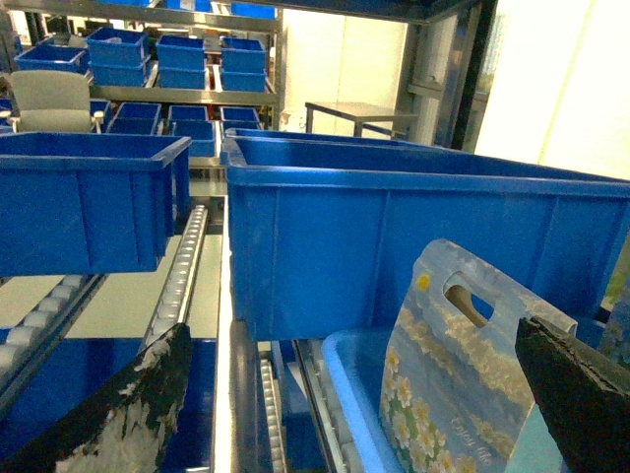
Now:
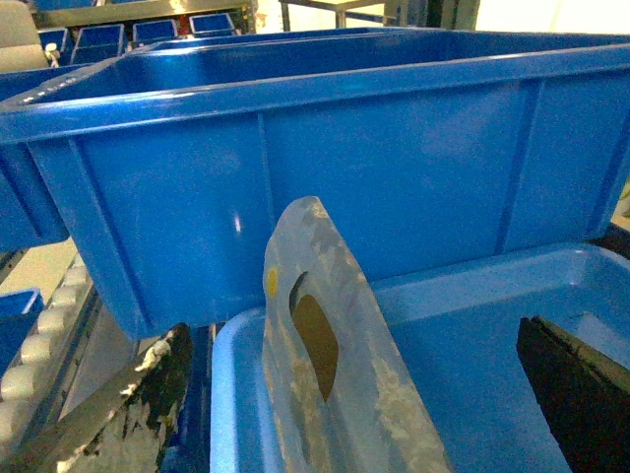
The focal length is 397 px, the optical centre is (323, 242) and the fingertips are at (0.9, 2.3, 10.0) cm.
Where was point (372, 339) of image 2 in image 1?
[518, 291]
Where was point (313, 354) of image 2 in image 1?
[464, 312]
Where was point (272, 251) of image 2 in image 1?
[420, 266]
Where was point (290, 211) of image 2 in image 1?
[433, 245]
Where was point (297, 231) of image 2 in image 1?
[443, 253]
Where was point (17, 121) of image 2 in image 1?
[255, 174]
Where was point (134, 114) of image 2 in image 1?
[321, 180]
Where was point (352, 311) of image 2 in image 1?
[497, 283]
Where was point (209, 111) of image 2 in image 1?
[363, 185]
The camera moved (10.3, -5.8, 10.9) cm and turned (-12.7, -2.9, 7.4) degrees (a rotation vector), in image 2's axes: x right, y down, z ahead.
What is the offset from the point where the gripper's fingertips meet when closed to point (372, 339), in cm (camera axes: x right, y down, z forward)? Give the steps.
Match in image 1: (518, 291)
Lens distortion: small
Corrected for the turn = (518, 291) rotated by (12.7, 2.9, -7.4) degrees = (544, 175)
Disparity in x = 544 - 372 = 172 px
Pixels from centre = 544 - 323 = 221 px
Depth = (focal length * move right - pixels from centre * move ahead) / disparity = (397 * 10.3 - 221 * 10.9) / 172 = (4089.1 - 2408.9) / 172 = 1680.2 / 172 = 9.8 cm
Right of the camera = (x - centre x) * depth / focal length = (372 - 323) * 9.8 / 397 = 1.2 cm
Down from the camera = (y - centre y) * depth / focal length = (339 - 242) * 9.8 / 397 = 2.4 cm
From the fingertips = (right, down, depth) - fingertips = (1.2, 2.4, 9.8) - (0.9, 2.3, 10.0) = (0.3, 0.1, -0.2) cm
Would closing now pinch that exact spot? yes
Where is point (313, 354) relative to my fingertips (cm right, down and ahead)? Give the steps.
Match in image 1: (464, 312)
Lens distortion: small
Corrected for the turn = (464, 312) rotated by (12.7, 2.9, -7.4) degrees = (488, 204)
Disparity in x = 488 - 313 = 175 px
Pixels from centre = 488 - 323 = 165 px
Depth = (focal length * move right - pixels from centre * move ahead) / disparity = (397 * 10.3 - 165 * 10.9) / 175 = (4089.1 - 1798.5) / 175 = 2290.6 / 175 = 13.1 cm
Right of the camera = (x - centre x) * depth / focal length = (313 - 323) * 13.1 / 397 = -0.3 cm
Down from the camera = (y - centre y) * depth / focal length = (354 - 242) * 13.1 / 397 = 3.7 cm
From the fingertips = (right, down, depth) - fingertips = (-0.3, 3.7, 13.1) - (0.9, 2.3, 10.0) = (-1.2, 1.4, 3.1) cm
Would closing now pinch that exact spot? no
